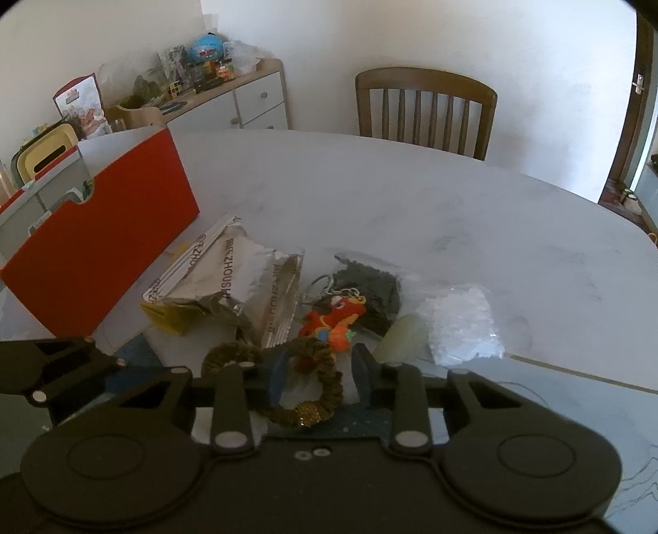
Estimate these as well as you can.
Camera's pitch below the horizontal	46°
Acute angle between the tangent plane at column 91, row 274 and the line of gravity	0°
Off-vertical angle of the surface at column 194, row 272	80°
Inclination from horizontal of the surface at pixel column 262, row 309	54°
